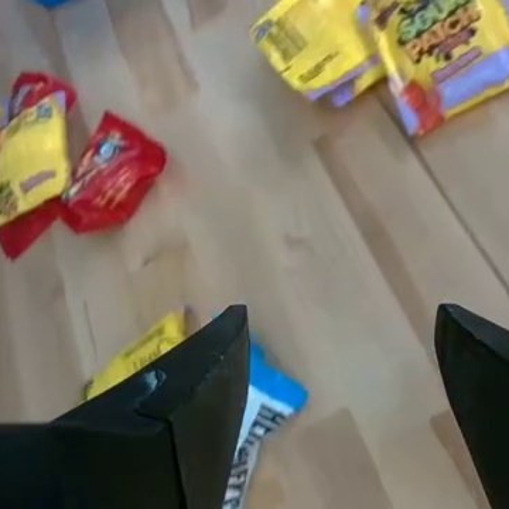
Operator: By how much, and which way, is the yellow packet seen at (28, 171) off to the side of the gripper? In inches, please.
Robot: 7.4 in left
Operator: What's the hand-relative offset to the red candy packet seen at (123, 160)? In inches, please.
Robot: 5.0 in left, 0.4 in up, 7.4 in forward
Operator: Give me the range from the camera to the yellow packet seen at (28, 171). In inches, please.
Robot: 11.2 in
Operator: Find the gripper-frame vertical offset from the pointing axis to the yellow packet seen at (28, 171). In inches, please.
Robot: 0.1 in up
